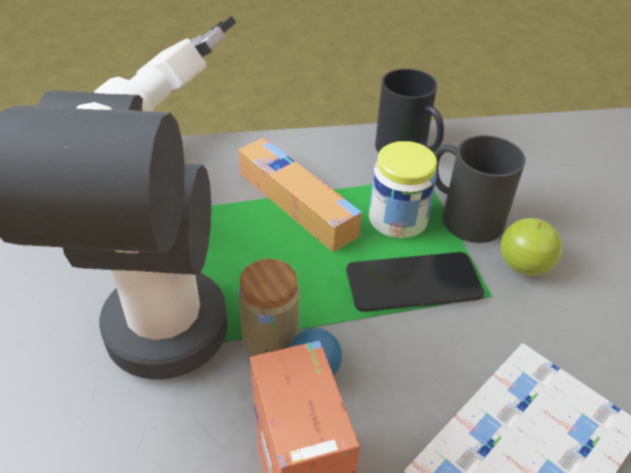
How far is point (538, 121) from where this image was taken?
40.40 inches

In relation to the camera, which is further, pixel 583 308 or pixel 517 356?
pixel 583 308

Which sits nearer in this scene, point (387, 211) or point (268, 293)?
point (268, 293)

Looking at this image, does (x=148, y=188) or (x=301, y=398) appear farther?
(x=301, y=398)

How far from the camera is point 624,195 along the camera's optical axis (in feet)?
2.96

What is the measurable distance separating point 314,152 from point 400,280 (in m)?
0.28

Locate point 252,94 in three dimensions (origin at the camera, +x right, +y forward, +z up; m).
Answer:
(-0.237, 2.424, 0.539)

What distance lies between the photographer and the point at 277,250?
80.7 centimetres

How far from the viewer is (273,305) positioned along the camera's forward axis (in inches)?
24.53

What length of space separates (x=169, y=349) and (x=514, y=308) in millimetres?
395

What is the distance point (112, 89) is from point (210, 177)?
0.579 ft

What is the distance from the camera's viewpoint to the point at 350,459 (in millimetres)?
468

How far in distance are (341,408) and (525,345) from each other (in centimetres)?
30.5

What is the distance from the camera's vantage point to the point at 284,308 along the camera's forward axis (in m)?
0.63

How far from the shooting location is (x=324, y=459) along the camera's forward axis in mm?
456

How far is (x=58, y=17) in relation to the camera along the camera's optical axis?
2829mm

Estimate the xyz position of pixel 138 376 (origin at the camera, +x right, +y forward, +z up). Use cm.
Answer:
(-18.4, 66.7, -14.6)

